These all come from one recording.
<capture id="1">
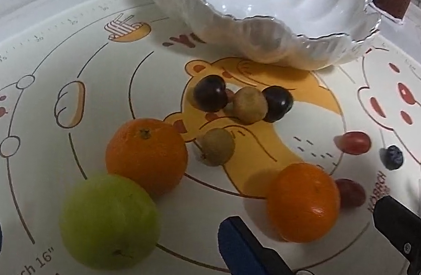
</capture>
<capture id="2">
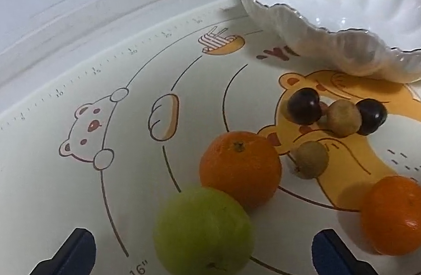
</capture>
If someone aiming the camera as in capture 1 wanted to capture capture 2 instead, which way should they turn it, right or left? left
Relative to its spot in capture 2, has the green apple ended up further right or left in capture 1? left
